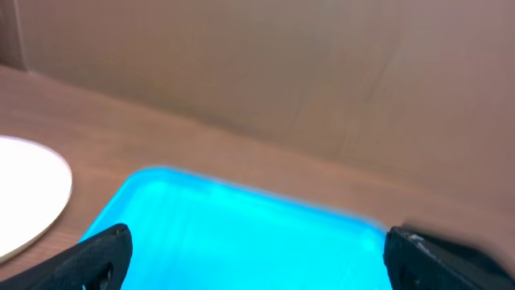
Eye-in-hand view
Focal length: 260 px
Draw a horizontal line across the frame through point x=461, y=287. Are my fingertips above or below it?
above
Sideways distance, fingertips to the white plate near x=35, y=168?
left: 26.8 cm
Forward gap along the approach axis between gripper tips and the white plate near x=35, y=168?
about 19.4 cm
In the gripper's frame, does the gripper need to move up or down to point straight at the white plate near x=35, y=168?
down
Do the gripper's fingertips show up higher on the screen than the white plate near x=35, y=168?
no
